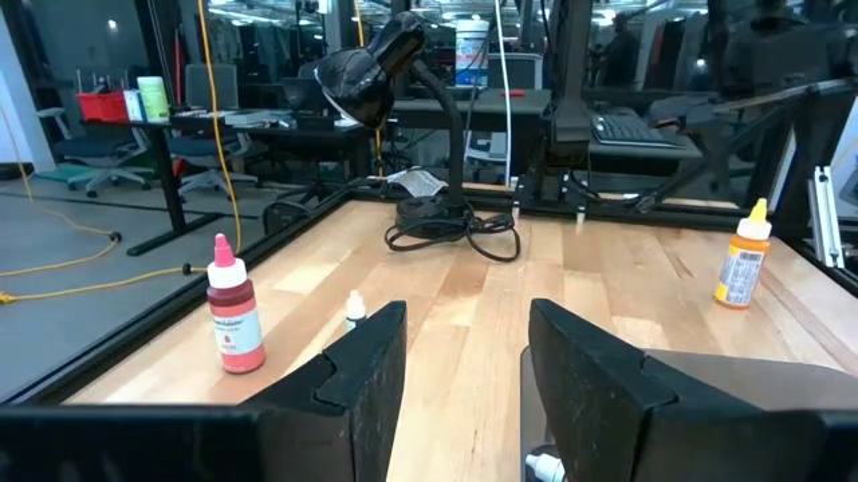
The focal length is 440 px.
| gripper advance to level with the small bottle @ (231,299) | 0.208 meters |
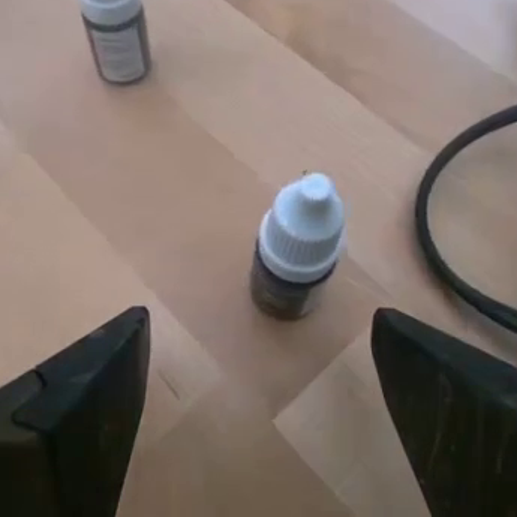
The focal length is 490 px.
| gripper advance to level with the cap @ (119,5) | 0.059 meters |
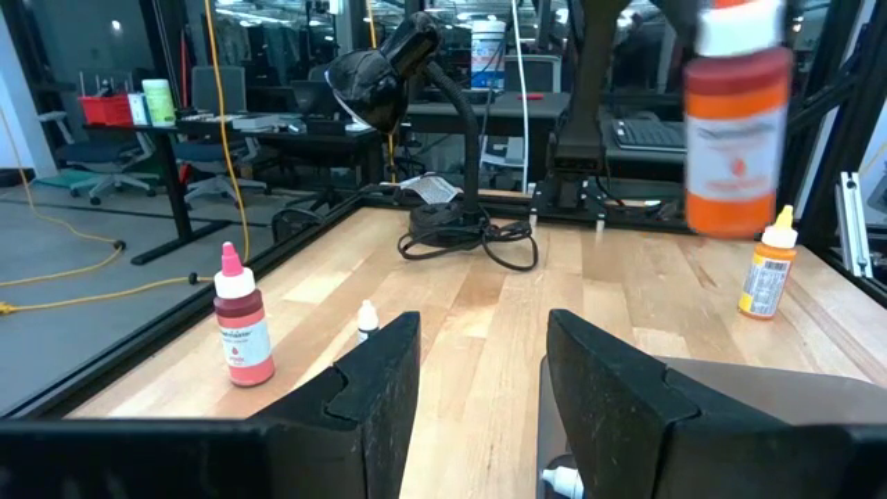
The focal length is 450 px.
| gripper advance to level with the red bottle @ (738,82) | 0.097 meters |
